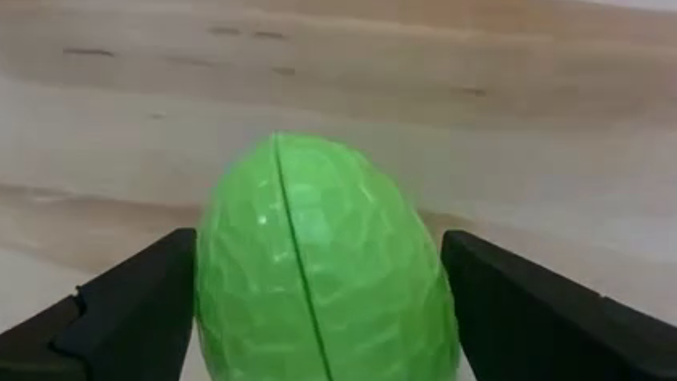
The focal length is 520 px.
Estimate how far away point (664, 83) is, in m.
0.094
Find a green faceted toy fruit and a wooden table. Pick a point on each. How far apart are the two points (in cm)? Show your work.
Green faceted toy fruit: at (321, 288), depth ≈ 7.8 cm
Wooden table: at (400, 26), depth ≈ 10.2 cm
Gap across the image ≈ 4.8 cm
Depth gap = 10.2 - 7.8 = 2.4 cm
Straight-line distance = √(gap across the image² + depth gap²) = √(4.8² + 2.4²) = 5.4 cm
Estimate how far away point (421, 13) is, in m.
0.100
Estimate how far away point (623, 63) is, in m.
0.094
